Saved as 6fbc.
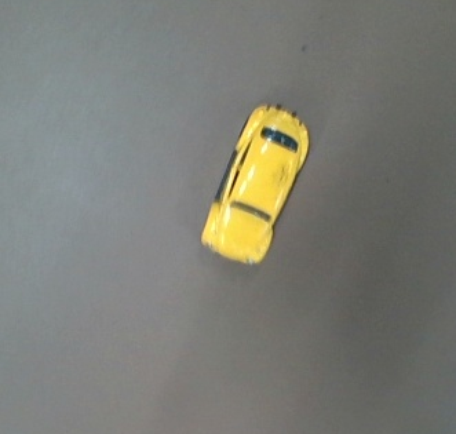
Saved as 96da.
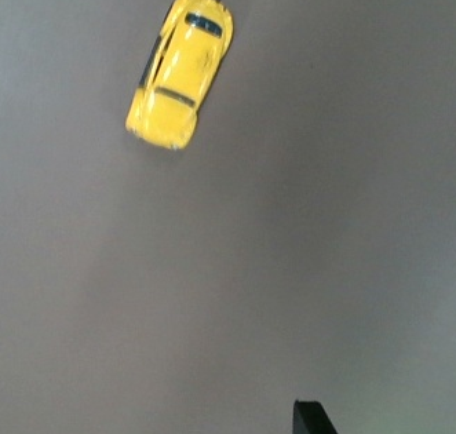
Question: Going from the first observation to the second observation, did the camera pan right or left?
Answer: right

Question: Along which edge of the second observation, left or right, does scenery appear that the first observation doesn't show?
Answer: right

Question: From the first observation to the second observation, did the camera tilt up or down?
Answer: down

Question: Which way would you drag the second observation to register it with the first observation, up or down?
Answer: down

